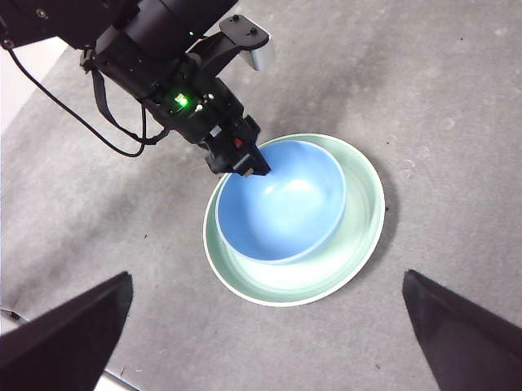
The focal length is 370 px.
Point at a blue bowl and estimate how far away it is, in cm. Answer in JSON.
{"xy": [281, 202], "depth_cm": 41.8}
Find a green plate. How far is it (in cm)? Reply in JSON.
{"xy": [358, 221], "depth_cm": 37.7}
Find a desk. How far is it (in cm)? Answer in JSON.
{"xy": [457, 97], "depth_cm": 40.4}
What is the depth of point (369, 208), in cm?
37.7
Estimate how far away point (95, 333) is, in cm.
10.1
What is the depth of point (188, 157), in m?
0.511
